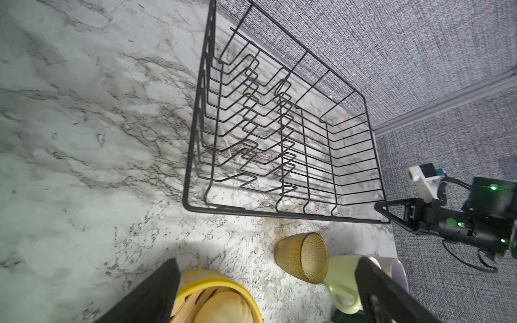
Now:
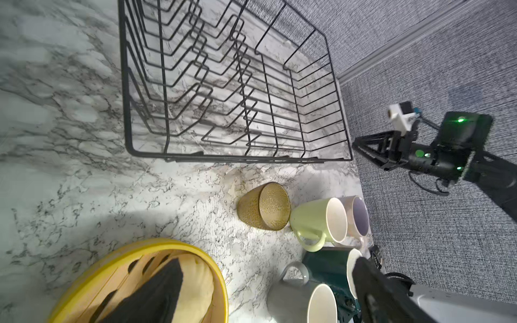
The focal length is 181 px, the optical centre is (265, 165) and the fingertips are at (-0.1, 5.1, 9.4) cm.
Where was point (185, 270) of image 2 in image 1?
[233, 310]
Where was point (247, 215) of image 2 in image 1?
[286, 262]
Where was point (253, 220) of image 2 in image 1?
[292, 268]
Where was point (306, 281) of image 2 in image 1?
out of view
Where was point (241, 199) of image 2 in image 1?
[280, 243]
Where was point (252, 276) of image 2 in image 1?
out of view
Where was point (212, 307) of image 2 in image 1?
out of view
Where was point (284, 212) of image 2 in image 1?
[322, 265]
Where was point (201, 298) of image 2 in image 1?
out of view
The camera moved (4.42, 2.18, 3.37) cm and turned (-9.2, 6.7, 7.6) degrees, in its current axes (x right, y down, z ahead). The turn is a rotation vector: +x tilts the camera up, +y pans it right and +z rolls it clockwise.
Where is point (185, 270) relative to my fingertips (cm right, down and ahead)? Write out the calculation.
Same point in image 1: (233, 310)
Lens distortion: small
With the camera's turn undone = (233, 310) rotated by (9.2, -6.7, -7.6) degrees = (232, 274)
Parallax in x = 232 − 185 = 47 px
Pixels from centre = 232 − 265 = -33 px
Depth = (focal length × move right − pixels from centre × move ahead) / parallax = (181 × 4.42 − (-33) × 3.37) / 47 = (800.02 − (-111.21)) / 47 = 911.23 / 47 = 19.4 cm
Right of the camera ≈ -8.6 cm
Down from the camera ≈ 10.5 cm
Offset = (right, down, depth) − fingertips = (-8.6, 10.5, 19.4) − (-0.1, 5.1, 9.4) = (-8.5, 5.4, 10.0) cm
Between the fingers? no
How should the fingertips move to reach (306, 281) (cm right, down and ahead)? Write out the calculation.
Same point in image 1: out of view, so can't triangulate
Estimated depth ≈ 30.0 cm
Right of the camera ≈ 6.8 cm
Down from the camera ≈ 17.9 cm
Offset = (right, down, depth) − fingertips = (6.8, 17.9, 30.0) − (-0.1, 5.1, 9.4) = (6.9, 12.8, 20.6) cm
Between the fingers? no
